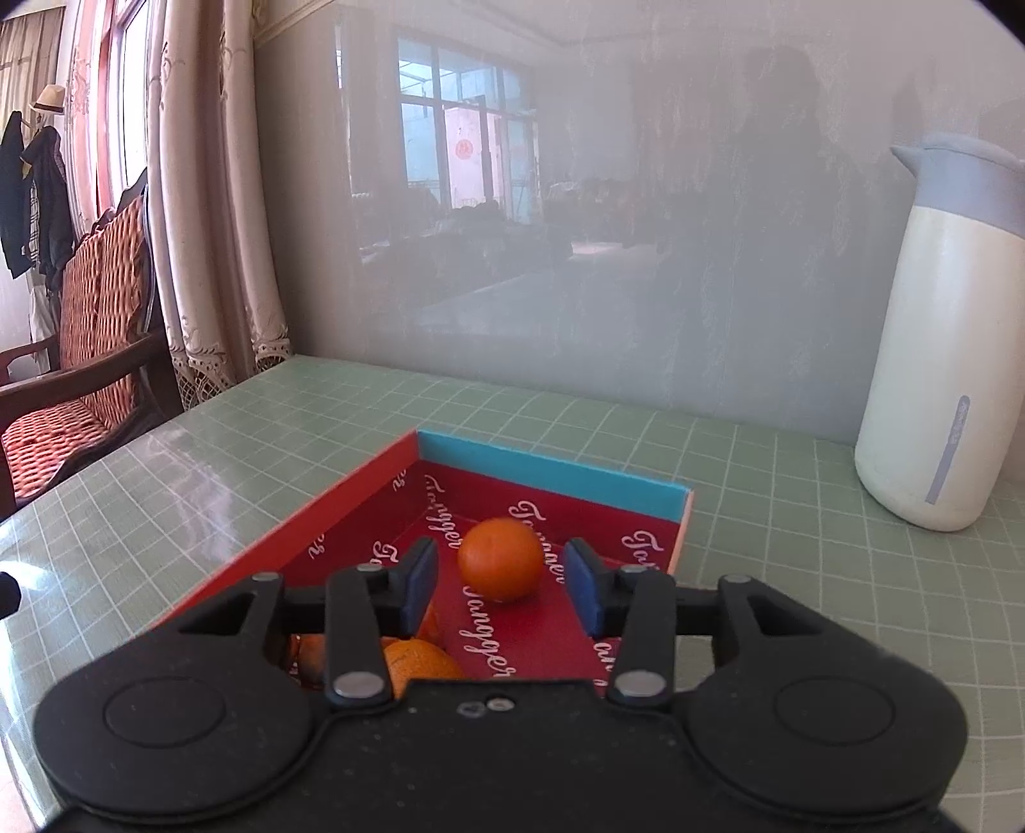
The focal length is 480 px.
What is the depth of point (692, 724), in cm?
4.7
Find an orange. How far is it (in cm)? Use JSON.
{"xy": [501, 559], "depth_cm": 22.2}
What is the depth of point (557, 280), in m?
0.45
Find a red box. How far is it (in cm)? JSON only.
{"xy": [551, 478], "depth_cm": 25.4}
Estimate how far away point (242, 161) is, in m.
0.51
